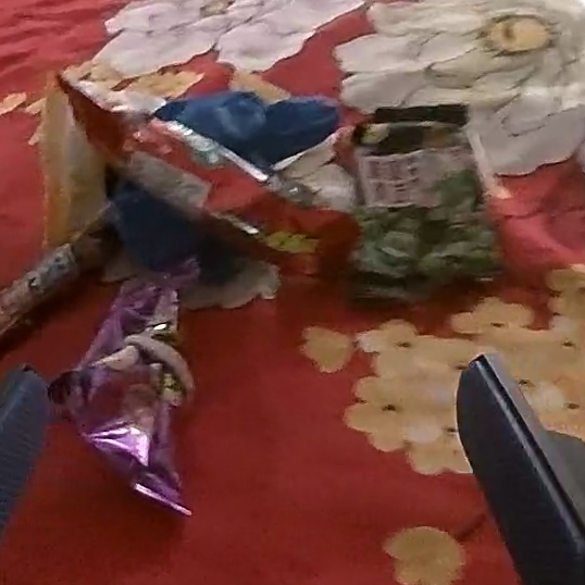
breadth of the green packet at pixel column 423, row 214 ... 5 cm
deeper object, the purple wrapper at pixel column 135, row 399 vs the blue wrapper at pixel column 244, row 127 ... the blue wrapper
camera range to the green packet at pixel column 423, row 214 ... 22 cm
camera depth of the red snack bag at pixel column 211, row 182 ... 21 cm
